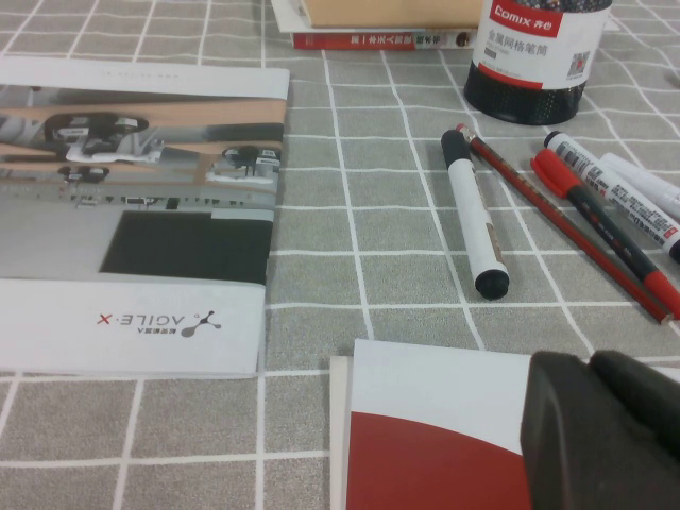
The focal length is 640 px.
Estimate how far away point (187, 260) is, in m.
0.317
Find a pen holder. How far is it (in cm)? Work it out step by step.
Position in the image: (537, 58)
Endpoints: (476, 42), (590, 68)
Span in pixels = sqrt((590 - 476)^2 + (68 - 42)^2) = 117 px
Physical span: about 7.8 cm
Distance from the camera = focal length * physical span / span in pixels = 640 * 7.8 / 117 = 42.7 cm
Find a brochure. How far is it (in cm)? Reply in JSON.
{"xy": [138, 213], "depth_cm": 34.4}
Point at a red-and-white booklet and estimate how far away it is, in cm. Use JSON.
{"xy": [426, 447], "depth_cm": 24.2}
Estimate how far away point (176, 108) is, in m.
0.438
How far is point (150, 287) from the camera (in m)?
0.301
